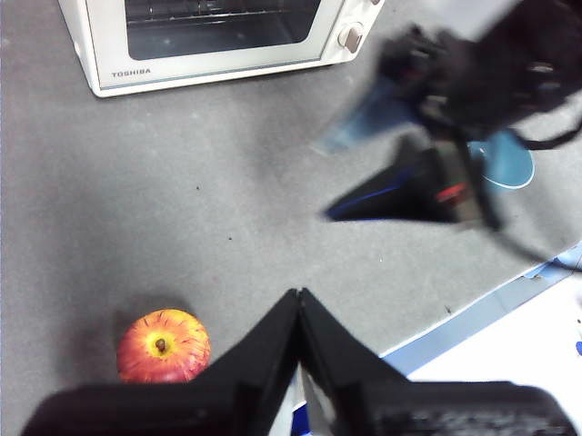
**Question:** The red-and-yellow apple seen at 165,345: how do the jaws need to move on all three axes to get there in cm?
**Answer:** Should be 10.9 cm to the left, 14.5 cm down and 17.6 cm forward.

